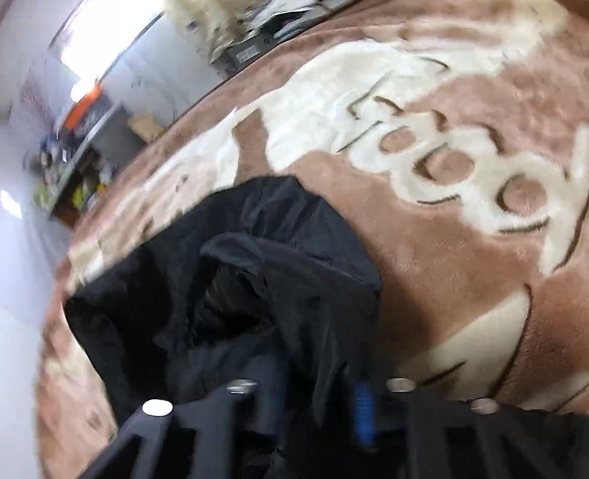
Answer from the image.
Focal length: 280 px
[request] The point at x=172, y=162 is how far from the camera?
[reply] 601 millimeters
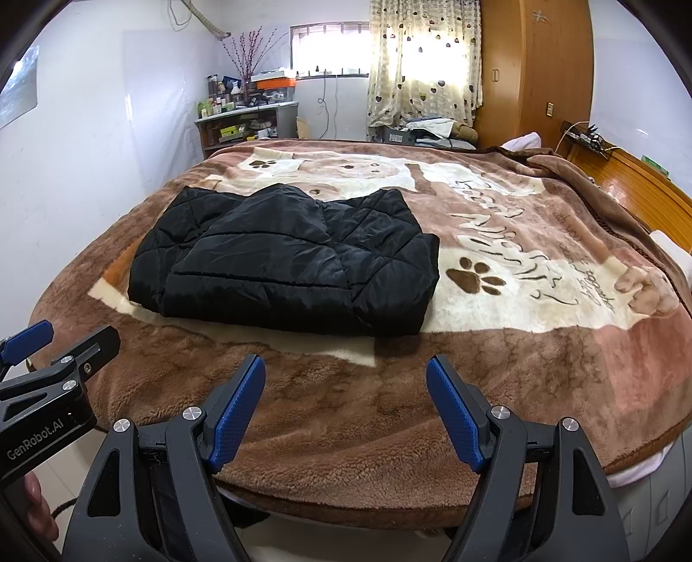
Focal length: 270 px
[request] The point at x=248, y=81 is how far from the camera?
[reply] 1617 millimeters
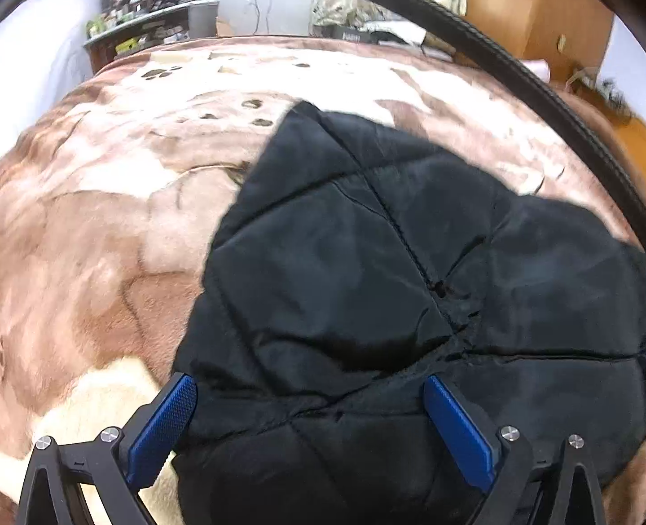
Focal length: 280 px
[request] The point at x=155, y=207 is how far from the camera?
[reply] 232 millimeters
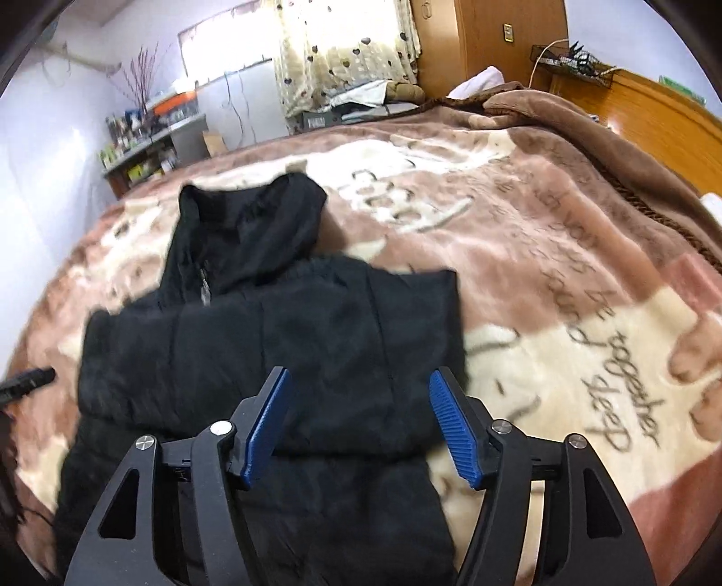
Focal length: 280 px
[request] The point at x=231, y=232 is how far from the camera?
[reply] 343 millimeters
